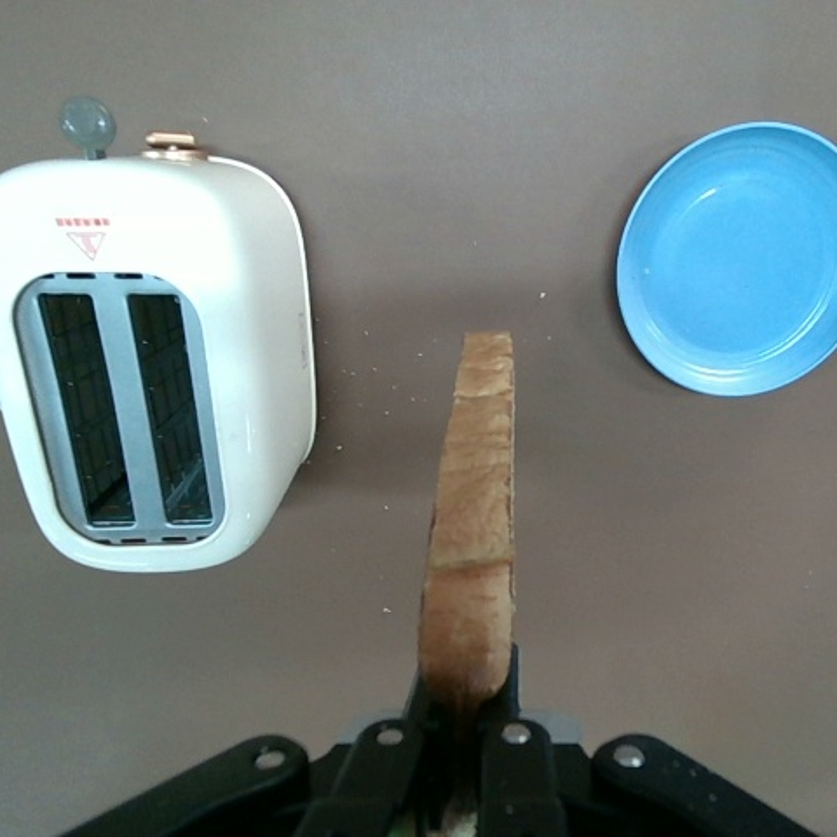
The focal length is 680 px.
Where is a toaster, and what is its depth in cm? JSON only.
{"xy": [140, 283], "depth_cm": 32.8}
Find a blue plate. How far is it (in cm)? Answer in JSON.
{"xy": [747, 253], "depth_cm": 51.2}
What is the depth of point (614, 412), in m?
0.552
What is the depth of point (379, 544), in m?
0.572
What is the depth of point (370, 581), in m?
0.584
